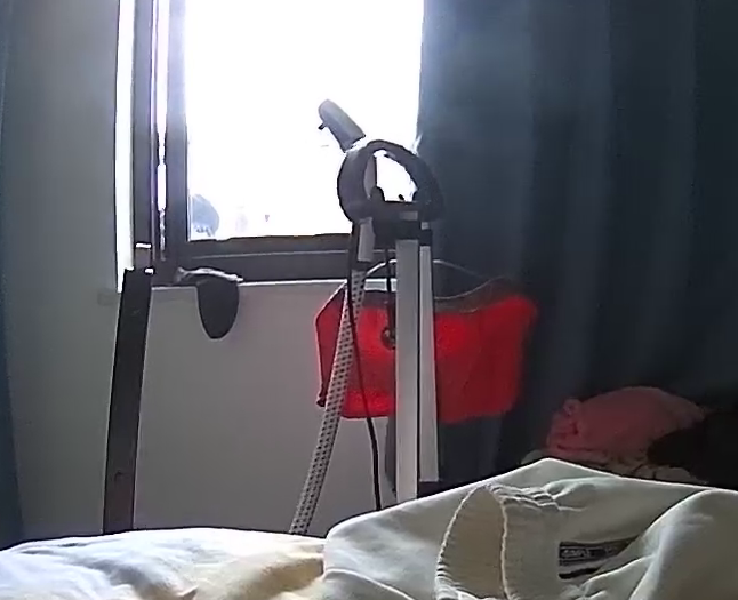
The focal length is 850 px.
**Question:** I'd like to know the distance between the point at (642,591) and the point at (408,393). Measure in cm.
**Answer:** 76.3

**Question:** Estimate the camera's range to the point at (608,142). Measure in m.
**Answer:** 1.647

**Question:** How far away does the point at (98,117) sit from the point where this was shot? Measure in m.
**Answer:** 1.826

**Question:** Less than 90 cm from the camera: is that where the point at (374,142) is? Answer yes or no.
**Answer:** No

